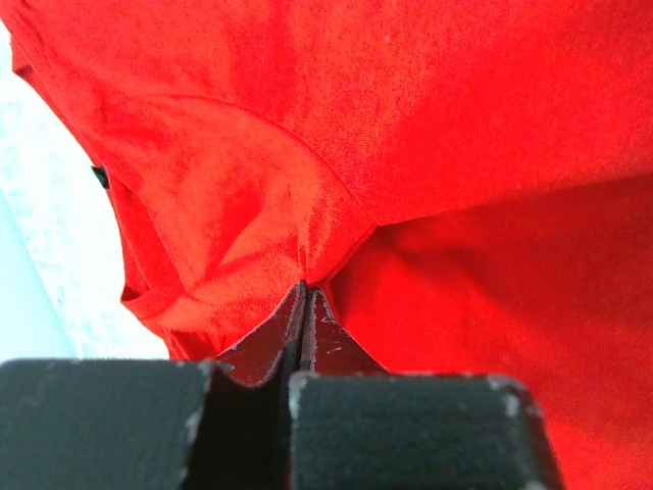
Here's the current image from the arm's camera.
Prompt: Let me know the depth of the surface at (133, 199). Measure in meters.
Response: Roughly 0.245 meters.

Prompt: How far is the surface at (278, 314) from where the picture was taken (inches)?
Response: Roughly 4.4 inches.

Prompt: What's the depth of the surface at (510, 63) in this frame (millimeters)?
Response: Roughly 123 millimeters.

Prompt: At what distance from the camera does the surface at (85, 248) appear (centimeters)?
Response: Roughly 32.2 centimeters.

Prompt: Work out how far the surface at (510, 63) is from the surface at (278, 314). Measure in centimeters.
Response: Roughly 10.5 centimeters.

